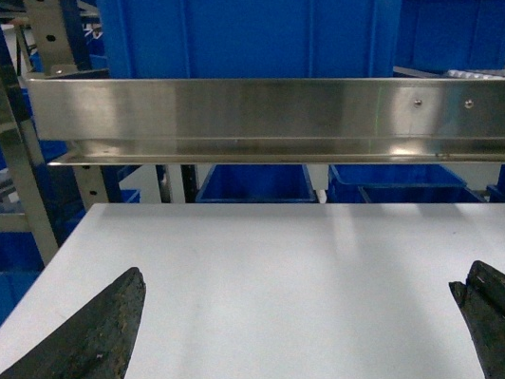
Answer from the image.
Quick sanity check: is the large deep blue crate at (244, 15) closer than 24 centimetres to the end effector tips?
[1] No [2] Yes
[1] No
